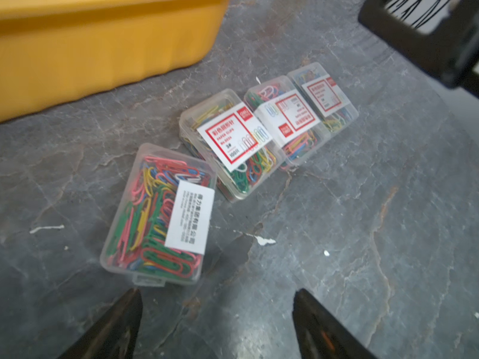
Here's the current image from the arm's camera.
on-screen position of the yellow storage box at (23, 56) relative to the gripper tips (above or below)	above
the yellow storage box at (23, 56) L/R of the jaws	left
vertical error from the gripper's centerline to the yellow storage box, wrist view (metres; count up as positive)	+0.094
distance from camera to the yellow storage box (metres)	0.089
